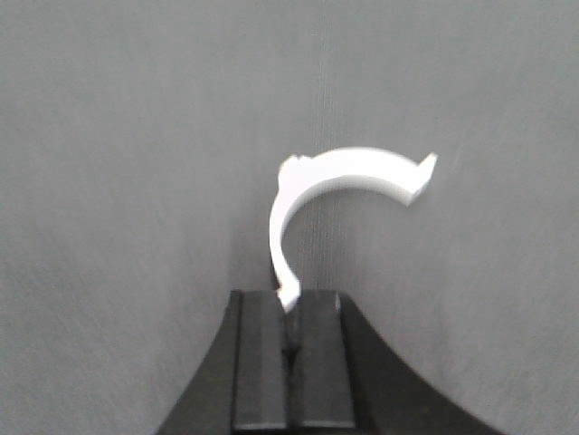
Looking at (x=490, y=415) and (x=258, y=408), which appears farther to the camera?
(x=490, y=415)

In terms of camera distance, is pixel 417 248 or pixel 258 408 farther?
pixel 417 248

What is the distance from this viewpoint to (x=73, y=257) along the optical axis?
12.31 inches

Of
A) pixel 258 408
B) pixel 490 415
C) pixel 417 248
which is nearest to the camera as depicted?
pixel 258 408

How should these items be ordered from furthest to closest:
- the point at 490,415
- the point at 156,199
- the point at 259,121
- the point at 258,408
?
1. the point at 259,121
2. the point at 156,199
3. the point at 490,415
4. the point at 258,408

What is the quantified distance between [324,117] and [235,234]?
11.7cm

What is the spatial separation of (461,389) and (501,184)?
143 mm

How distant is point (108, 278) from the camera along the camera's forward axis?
12.02 inches

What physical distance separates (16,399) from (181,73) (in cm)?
26.1

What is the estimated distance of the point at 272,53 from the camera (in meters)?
0.383

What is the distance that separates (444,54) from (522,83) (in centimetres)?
6.5

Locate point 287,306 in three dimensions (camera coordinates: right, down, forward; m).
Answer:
(0.000, 0.027, 0.116)

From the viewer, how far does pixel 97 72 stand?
38.1cm

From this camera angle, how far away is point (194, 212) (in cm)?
32.3

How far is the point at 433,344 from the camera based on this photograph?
0.279 m

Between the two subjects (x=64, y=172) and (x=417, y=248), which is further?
(x=64, y=172)

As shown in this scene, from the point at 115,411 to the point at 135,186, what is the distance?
0.152 metres

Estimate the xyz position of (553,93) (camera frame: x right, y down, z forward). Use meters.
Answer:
(0.206, -0.085, 0.352)

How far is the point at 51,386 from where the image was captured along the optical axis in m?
0.278

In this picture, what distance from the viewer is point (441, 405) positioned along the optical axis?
0.232ft

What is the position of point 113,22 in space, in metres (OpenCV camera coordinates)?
(-0.158, -0.162, 0.406)

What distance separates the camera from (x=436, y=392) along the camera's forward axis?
76 millimetres

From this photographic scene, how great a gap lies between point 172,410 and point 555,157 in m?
0.339
